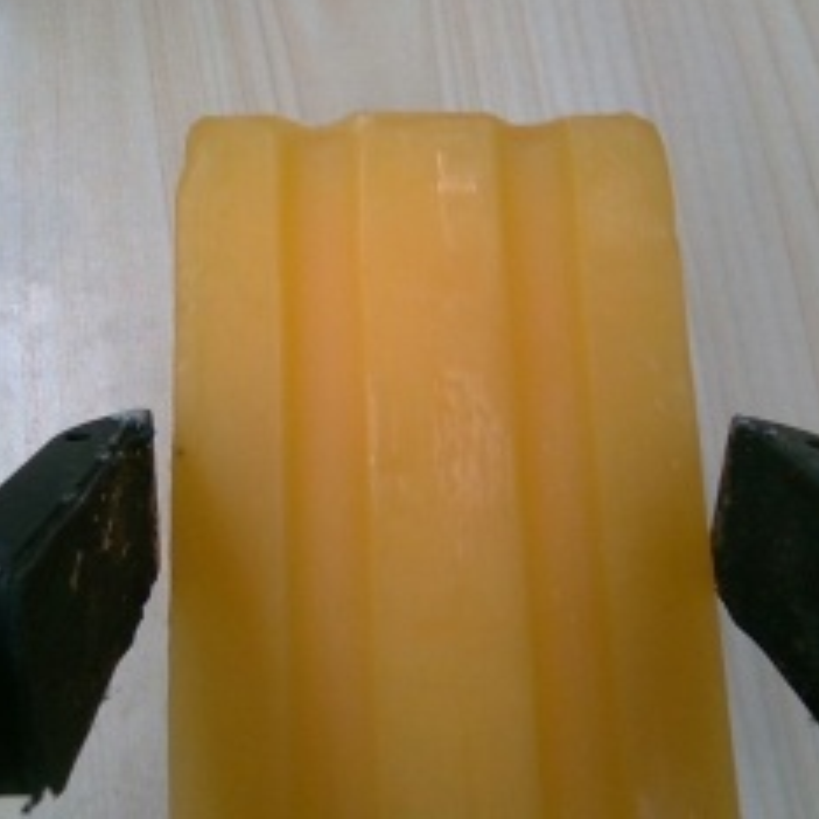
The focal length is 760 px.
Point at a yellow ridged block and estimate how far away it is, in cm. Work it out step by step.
Position in the image: (442, 484)
Edge pixels: (173, 465), (698, 465)
Apparent size = 698 - 173 = 525 px
Real size ≈ 7.1 cm
Depth = focal length · real size / apparent size = 760 · 7.1 / 525 = 10.3 cm
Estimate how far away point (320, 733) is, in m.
0.094
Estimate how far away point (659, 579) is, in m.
0.100
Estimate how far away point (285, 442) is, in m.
0.100
